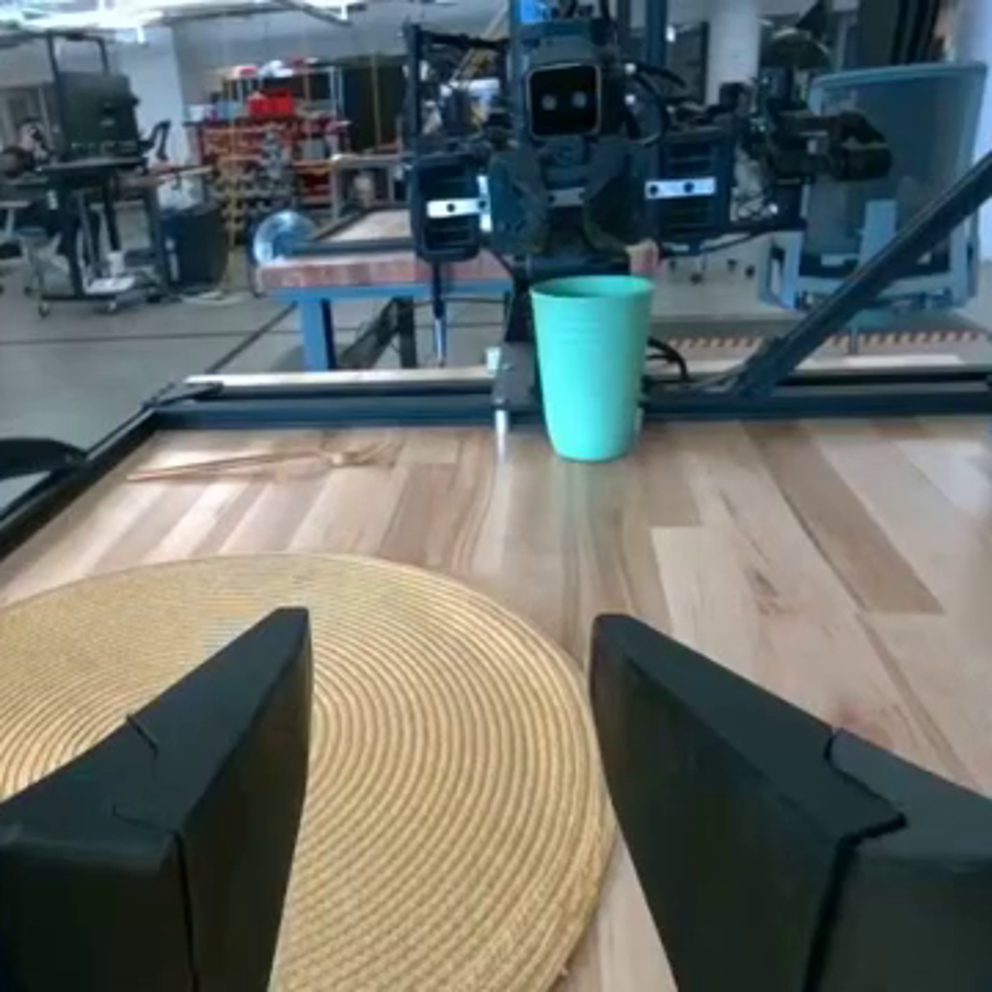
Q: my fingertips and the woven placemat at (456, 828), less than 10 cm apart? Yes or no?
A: No
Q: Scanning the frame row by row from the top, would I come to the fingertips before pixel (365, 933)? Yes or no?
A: Yes
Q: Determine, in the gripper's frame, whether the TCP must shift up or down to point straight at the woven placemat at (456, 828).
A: Down
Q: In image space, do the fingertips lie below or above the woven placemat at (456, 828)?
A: Above
